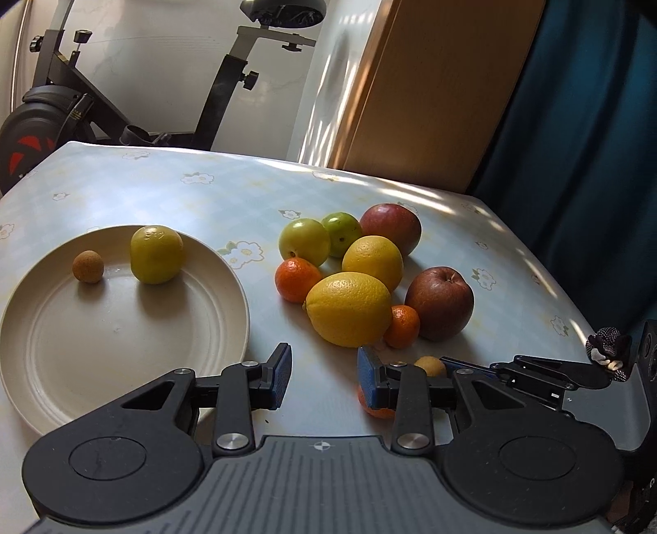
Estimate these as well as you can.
- At what distance from the camera does pixel <411, 71> appear? (Unit: meters) Leave out the unit.
= 0.435
- I want to know how far pixel <265, 210> is from the camera. (Unit: meters) Leave out the unit.
= 0.351
- I want to know how far pixel <411, 71> is from pixel <283, 314>. (Unit: meters) Leave out the unit.
= 0.472
